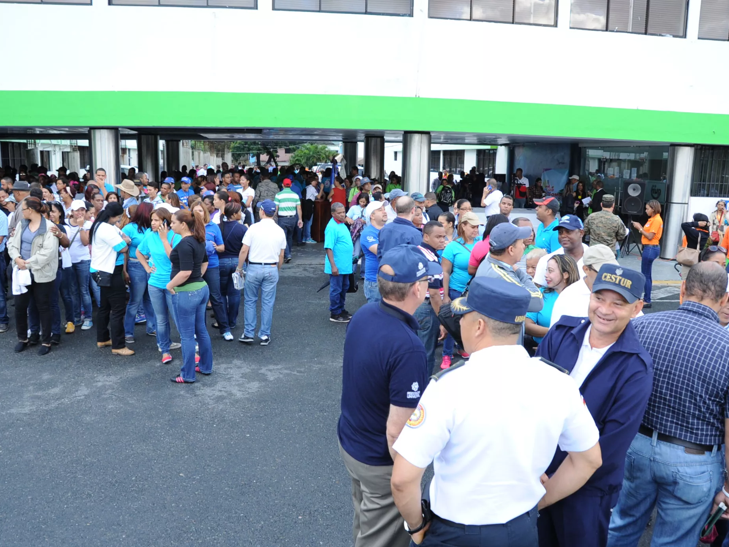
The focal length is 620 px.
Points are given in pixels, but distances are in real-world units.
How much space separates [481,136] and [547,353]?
43.5 feet

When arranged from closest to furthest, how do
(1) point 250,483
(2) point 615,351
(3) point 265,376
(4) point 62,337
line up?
1. (2) point 615,351
2. (1) point 250,483
3. (3) point 265,376
4. (4) point 62,337

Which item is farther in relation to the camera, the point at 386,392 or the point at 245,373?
the point at 245,373

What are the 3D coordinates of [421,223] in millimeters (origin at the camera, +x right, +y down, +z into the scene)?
(799, -707, 8752)

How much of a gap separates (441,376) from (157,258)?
217 inches

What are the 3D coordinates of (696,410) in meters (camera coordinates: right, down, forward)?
(1.66, 0.69, 3.09)

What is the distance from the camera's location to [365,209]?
11.3m

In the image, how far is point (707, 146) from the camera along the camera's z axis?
16568 mm

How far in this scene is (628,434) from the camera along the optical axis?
9.40 ft

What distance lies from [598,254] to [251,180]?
13.9 meters

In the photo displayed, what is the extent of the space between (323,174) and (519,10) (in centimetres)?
711

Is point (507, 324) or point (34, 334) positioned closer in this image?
point (507, 324)

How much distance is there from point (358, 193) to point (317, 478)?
9574mm

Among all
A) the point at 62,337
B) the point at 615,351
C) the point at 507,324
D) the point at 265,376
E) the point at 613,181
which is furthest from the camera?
the point at 613,181

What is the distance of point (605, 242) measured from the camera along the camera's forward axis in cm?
705

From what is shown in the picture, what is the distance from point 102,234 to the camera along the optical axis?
755 centimetres

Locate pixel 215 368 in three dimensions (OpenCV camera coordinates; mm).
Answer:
(-1794, 1143, 7457)

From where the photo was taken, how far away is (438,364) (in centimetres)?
756

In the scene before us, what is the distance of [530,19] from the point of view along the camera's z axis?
1458 cm

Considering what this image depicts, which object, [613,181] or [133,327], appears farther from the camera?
[613,181]

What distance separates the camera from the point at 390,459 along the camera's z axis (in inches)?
127

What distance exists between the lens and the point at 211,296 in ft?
27.9

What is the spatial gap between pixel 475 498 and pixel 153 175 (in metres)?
18.8
